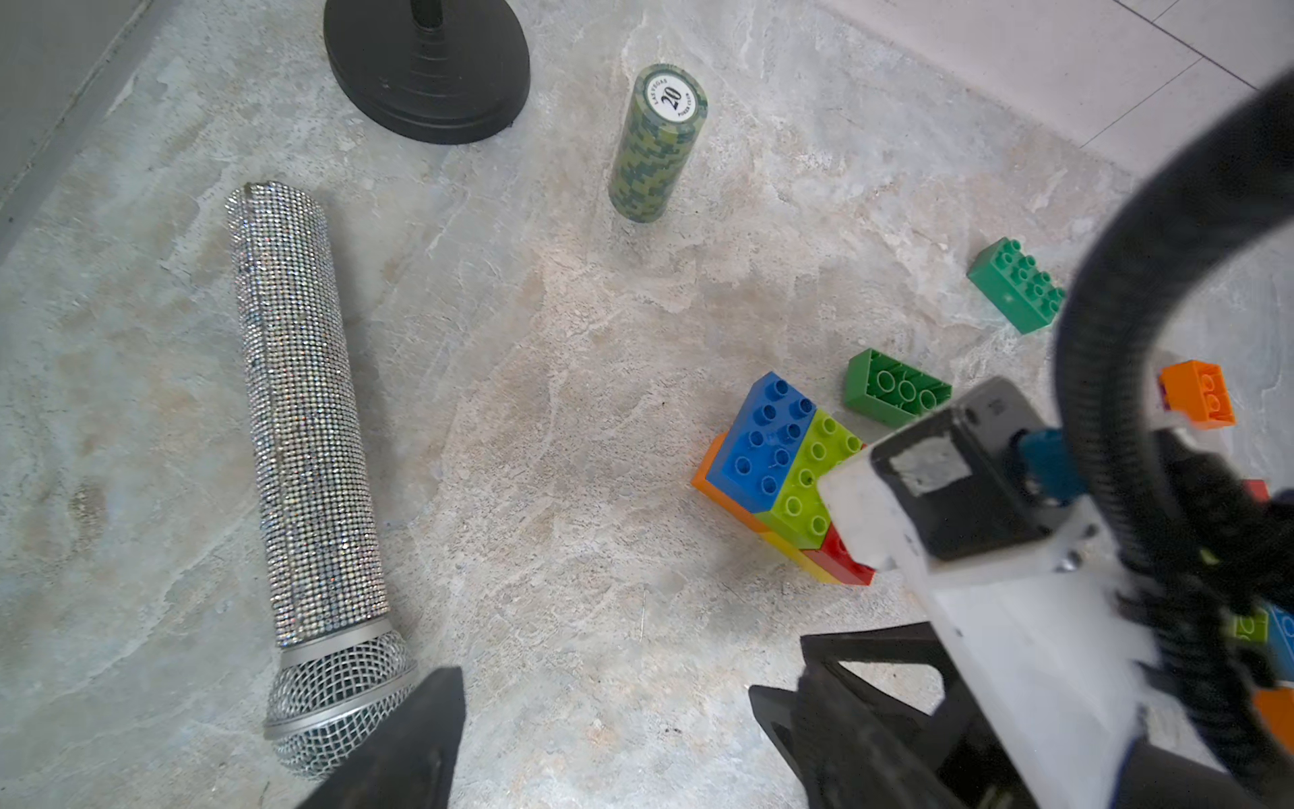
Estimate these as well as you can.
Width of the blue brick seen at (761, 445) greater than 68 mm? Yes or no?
No

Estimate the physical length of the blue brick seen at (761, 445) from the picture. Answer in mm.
~62 mm

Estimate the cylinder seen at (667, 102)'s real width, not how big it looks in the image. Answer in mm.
~37 mm

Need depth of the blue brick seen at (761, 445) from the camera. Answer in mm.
~224 mm

